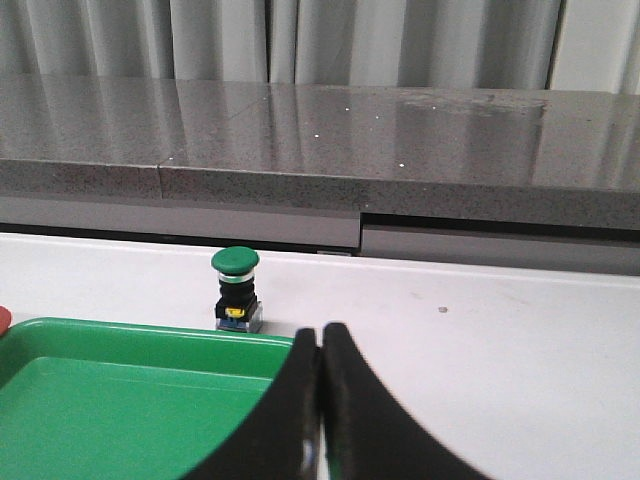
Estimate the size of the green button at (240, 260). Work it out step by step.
Actual size ≈ 3.7 cm
Edge pixels: (211, 260), (258, 260)
Apparent size = 258 - 211 = 47 px
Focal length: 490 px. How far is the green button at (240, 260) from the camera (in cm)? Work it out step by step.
Depth = focal length × actual size / apparent size = 490 × 3.7 / 47 = 38.6 cm
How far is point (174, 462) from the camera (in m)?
0.308
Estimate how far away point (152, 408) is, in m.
0.349
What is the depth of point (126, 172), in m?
0.544
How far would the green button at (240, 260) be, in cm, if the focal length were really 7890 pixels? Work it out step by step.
Depth = focal length × actual size / apparent size = 7890 × 3.7 / 47 = 621.1 cm
